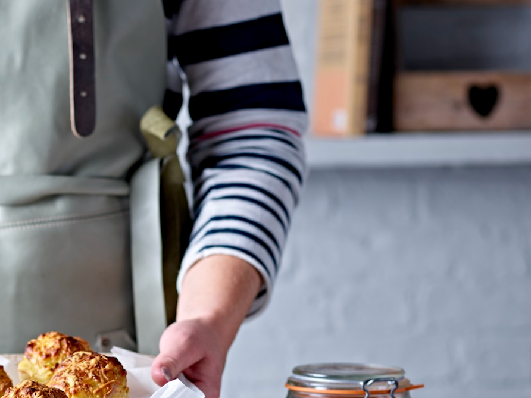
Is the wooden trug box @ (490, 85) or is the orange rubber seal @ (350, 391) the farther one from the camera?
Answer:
wooden trug box
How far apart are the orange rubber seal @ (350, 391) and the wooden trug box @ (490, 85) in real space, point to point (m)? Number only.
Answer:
1.27
